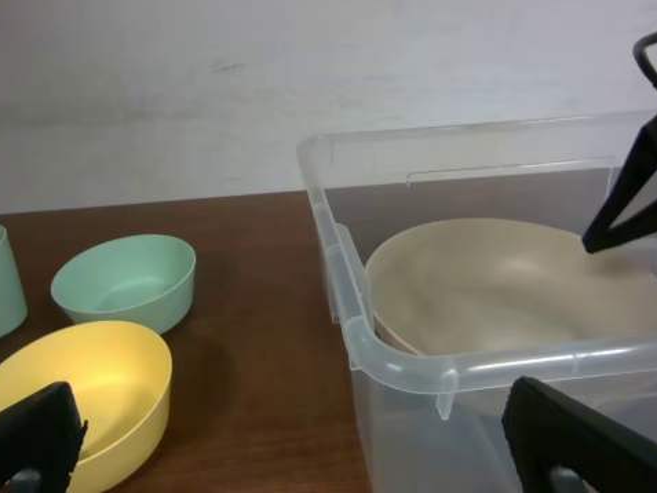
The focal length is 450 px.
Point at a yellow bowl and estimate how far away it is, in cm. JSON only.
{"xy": [108, 355], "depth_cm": 31.7}
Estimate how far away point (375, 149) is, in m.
0.381
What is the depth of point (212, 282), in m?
0.439
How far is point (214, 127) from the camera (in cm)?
57.7
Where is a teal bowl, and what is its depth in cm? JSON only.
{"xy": [126, 281], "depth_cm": 42.4}
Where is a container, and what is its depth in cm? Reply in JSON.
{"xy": [395, 181], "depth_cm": 39.7}
